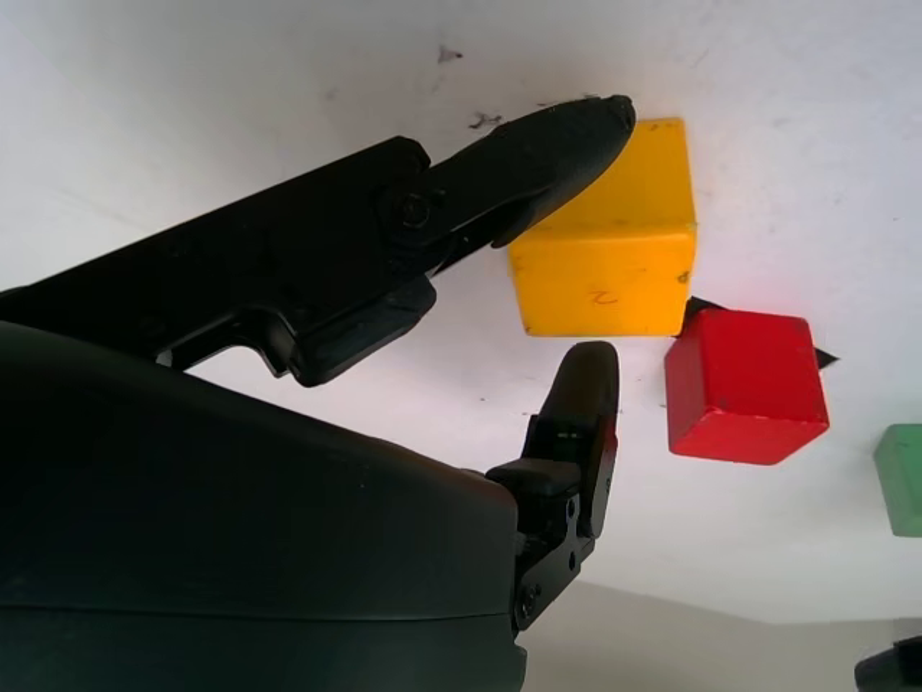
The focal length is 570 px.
In 'the yellow block at (602, 267) is ___ the camera than the green block at (898, 454)', which phrase, closer to or farther from, would make the sentence wrong?
(1) closer to
(2) farther from
Answer:
(2)
Does the red block at (744, 388) fall inside the left half of the frame?
(1) no
(2) yes
Answer:
(1)
Would a leftward swipe starting at the red block at (744, 388), as seen by the camera, head toward the yellow block at (602, 267)?
(1) yes
(2) no
Answer:
(1)
Compared with the left side of the image, does the right side show more or less of the green block at (898, 454)?
(1) less
(2) more
Answer:
(2)
If the green block at (898, 454) gets picked up only if it is not farther from the camera than the yellow block at (602, 267), does the green block at (898, 454) get picked up?
(1) yes
(2) no
Answer:
(2)
To push the yellow block at (602, 267) toward the green block at (898, 454), which side of the yellow block at (602, 267) does my hand go on, right or left, from the camera's view?
(1) right
(2) left
Answer:
(2)
